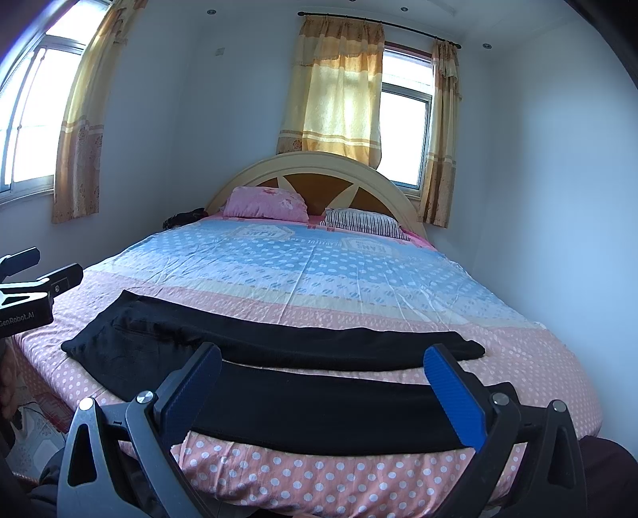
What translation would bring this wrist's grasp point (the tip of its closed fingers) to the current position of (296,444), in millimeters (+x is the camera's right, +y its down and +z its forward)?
(-31, 170, 113)

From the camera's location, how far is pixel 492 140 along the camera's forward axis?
1.69 meters

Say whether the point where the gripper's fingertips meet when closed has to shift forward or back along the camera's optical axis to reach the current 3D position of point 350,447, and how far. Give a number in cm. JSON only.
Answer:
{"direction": "forward", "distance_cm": 11.5}

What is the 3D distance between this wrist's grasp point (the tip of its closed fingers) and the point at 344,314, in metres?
0.46

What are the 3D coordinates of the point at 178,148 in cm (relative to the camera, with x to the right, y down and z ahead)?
(-138.9, -121.8, 185.1)

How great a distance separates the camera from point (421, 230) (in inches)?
77.59

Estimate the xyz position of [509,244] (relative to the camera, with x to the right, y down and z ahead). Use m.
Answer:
(1.570, -0.246, 1.596)

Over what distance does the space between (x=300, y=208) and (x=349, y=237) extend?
0.45 m

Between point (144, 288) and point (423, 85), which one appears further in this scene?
point (423, 85)

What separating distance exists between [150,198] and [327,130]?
5.434 ft

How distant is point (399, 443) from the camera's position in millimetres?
248

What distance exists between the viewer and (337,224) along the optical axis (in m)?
1.69

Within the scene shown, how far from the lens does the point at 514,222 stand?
1521 mm

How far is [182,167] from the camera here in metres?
1.92

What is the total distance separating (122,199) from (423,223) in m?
2.52

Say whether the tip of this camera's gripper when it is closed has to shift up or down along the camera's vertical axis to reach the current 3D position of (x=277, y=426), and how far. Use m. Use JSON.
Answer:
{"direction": "down", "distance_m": 0.157}

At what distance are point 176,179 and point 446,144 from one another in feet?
8.21

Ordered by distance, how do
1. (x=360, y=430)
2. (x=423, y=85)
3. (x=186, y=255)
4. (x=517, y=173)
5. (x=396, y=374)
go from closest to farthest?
(x=360, y=430)
(x=396, y=374)
(x=186, y=255)
(x=517, y=173)
(x=423, y=85)

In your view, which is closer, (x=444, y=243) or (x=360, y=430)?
(x=360, y=430)

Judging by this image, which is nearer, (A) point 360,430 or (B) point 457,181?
(A) point 360,430

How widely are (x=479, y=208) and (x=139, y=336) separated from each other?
8.422ft

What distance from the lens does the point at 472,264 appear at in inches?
83.61

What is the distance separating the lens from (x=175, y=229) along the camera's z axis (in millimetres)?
1218

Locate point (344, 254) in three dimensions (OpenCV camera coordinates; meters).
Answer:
(0.102, -0.088, 1.079)

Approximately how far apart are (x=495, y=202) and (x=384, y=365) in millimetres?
2205

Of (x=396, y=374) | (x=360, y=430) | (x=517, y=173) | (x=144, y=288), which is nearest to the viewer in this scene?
(x=360, y=430)

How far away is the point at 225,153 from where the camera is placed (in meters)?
1.89
